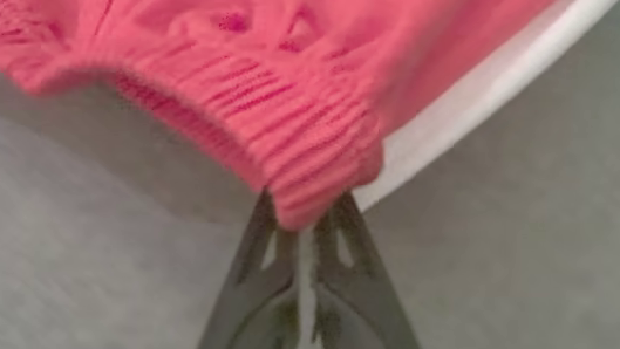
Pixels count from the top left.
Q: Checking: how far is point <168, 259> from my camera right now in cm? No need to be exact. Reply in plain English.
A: I'd estimate 15 cm.
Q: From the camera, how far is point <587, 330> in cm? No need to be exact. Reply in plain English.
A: Its depth is about 16 cm.
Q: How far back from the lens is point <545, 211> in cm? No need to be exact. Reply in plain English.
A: Point <545, 211> sits about 18 cm away.
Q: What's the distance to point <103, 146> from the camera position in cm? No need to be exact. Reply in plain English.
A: The camera is 17 cm from point <103, 146>.
